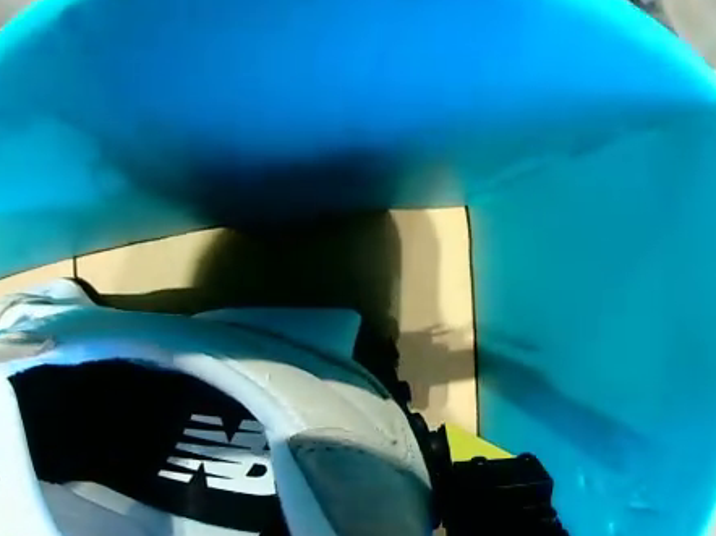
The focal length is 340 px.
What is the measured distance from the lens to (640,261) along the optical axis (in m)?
0.06

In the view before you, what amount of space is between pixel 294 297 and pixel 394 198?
2.44 inches

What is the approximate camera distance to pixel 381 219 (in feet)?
0.52

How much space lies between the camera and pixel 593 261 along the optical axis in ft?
0.26

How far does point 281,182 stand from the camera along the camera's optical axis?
97mm

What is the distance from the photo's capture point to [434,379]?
6.25 inches

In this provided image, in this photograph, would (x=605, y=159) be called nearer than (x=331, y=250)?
Yes

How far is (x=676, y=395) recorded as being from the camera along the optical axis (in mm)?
49

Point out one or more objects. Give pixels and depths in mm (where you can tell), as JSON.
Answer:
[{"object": "white lace-up sneaker", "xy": [331, 486]}, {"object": "teal cardboard shoebox", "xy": [362, 80], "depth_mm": 49}]

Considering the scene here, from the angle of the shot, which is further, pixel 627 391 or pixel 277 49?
pixel 627 391

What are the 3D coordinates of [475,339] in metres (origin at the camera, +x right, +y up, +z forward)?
(0.059, -0.036, 0.163)

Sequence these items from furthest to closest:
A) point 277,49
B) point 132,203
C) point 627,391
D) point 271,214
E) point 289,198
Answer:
point 271,214
point 289,198
point 132,203
point 627,391
point 277,49

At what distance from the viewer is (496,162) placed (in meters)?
0.09

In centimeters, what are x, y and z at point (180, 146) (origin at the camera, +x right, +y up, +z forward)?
(-3.8, 2.6, 6.2)

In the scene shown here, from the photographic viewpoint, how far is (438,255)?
0.526 ft

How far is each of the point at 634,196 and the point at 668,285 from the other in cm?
2.4

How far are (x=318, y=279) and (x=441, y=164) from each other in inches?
3.17

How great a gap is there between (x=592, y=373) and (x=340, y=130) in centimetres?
9.6
